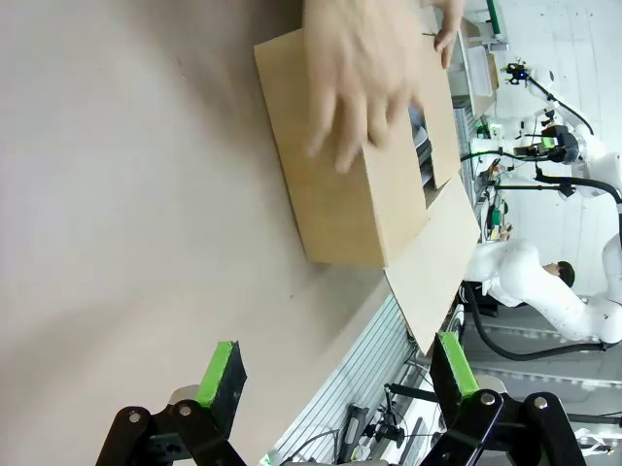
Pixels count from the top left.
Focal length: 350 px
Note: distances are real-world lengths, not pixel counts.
Distance from the spot at pixel (516, 333) to the spot at pixel (275, 295)?
around 3.463 meters

Distance from the spot at pixel (15, 328) to the spot at pixel (128, 51)?
around 0.219 meters

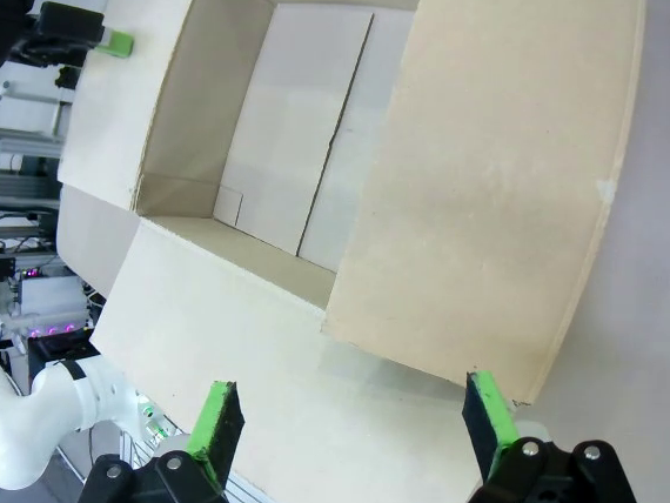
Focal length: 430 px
Distance from the spot at pixel (260, 383) to the spot at pixel (624, 268)?
around 0.276 meters

Distance from the spot at pixel (448, 156) to the spot at pixel (276, 403)?
around 0.189 meters

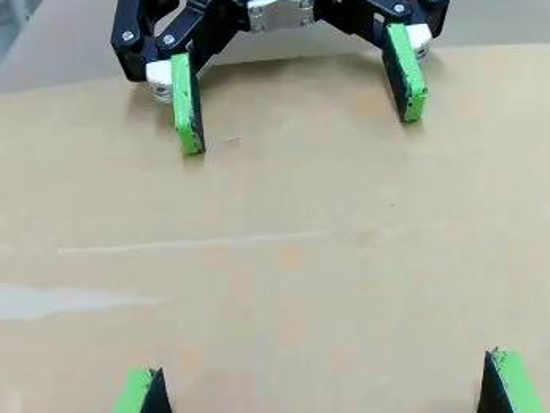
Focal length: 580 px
Distance from the spot at pixel (277, 154) to the spot at pixel (42, 92)?
around 0.133 meters

Distance from the spot at pixel (372, 54) to the spot at pixel (255, 177)?
around 0.112 meters

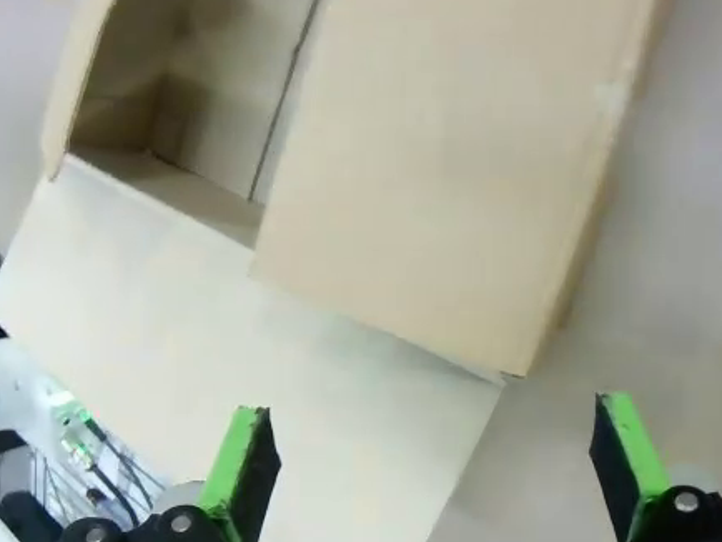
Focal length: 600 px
Distance from the spot at pixel (95, 155) to the spot at pixel (353, 471)?
around 0.292 meters

Distance from the spot at pixel (413, 364) to the spot at pixel (210, 323)?
around 0.113 meters

